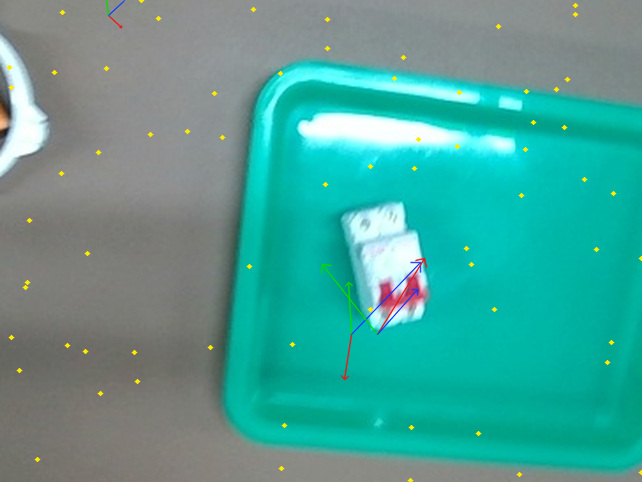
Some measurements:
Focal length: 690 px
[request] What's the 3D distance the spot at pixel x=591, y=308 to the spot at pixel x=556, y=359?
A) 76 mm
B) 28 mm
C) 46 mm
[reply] C)
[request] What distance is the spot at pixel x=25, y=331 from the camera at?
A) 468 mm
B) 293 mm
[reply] A)
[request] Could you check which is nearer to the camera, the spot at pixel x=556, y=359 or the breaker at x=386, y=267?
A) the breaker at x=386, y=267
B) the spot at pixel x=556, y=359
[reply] A)
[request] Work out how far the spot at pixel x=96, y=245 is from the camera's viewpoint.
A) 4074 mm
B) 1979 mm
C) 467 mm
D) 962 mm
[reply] C)
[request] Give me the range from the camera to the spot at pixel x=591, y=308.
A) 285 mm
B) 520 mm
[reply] B)
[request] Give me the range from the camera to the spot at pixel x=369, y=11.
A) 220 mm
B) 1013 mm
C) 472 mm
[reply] C)
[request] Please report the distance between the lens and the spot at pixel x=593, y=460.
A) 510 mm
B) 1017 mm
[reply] A)
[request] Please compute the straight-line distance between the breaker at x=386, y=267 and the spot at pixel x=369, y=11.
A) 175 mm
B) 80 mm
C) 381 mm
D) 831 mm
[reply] A)
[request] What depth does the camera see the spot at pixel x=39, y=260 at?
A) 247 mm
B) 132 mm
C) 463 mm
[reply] C)
